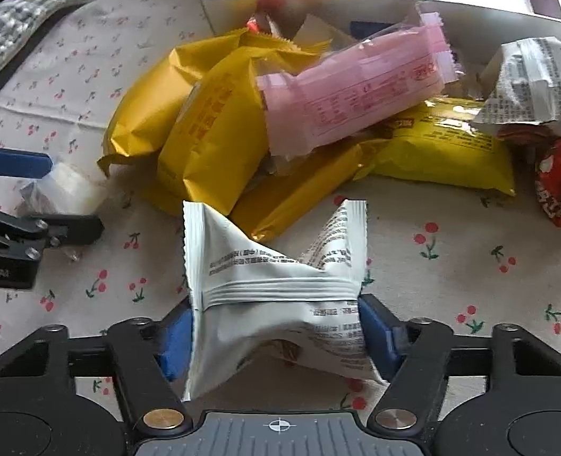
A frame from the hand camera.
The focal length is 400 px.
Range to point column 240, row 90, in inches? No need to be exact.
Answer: ~7 inches
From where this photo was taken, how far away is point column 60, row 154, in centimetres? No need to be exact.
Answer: ~28 centimetres
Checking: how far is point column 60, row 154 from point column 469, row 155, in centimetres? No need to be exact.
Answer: ~29 centimetres
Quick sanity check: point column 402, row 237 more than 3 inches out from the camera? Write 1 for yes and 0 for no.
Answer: 1
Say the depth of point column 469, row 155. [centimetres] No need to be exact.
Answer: ~17 centimetres
